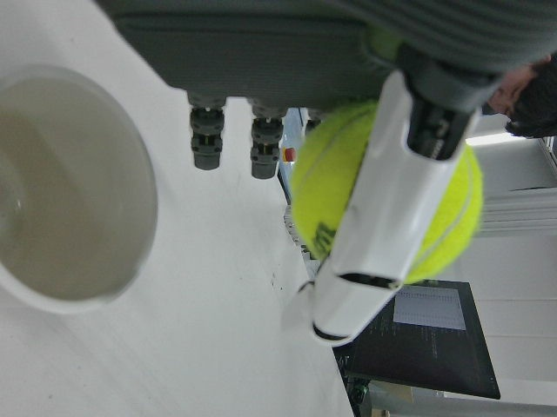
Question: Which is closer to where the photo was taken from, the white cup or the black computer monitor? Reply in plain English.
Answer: That would be the white cup.

